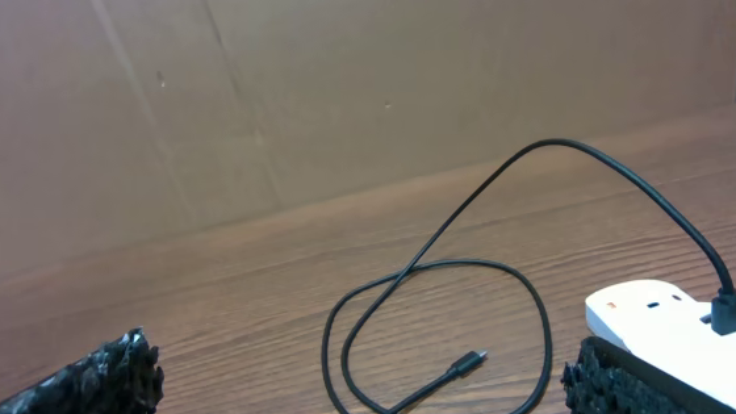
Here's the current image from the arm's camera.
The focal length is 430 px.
Depth of the black plug at pixel (x=726, y=310) from the viewer? Reply in plain English. About 20.8 centimetres from the camera.
Distance of the spot at (x=17, y=301) from the lens? Reply in plain English. Roughly 62.7 centimetres.
Determine the distance from the spot at (x=695, y=16) to the black plug at pixel (x=726, y=310). Reply in plain English. My estimate is 50.7 centimetres.
